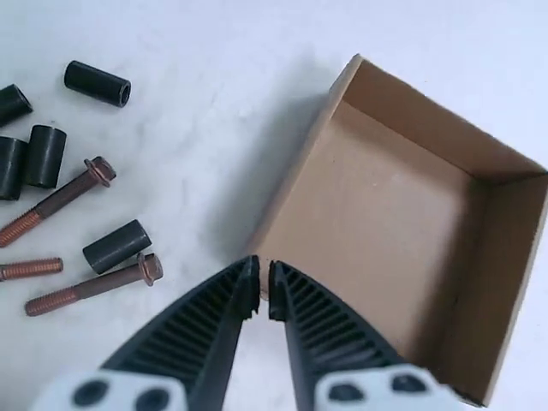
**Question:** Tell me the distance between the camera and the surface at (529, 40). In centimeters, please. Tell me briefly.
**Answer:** The surface at (529, 40) sits 33.4 cm from the camera.

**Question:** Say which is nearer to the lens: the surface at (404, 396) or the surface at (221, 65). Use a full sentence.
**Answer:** For the surface at (404, 396) versus the surface at (221, 65), closer to the camera is the surface at (404, 396).

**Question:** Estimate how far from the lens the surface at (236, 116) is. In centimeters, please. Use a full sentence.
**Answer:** The z-distance from the camera to the surface at (236, 116) is 26.2 cm.

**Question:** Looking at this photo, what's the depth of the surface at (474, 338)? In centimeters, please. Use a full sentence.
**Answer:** The surface at (474, 338) appears at a camera distance of 23.7 cm.

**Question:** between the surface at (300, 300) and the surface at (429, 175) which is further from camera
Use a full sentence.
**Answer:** For the surface at (300, 300) versus the surface at (429, 175), the deeper object is the surface at (429, 175).

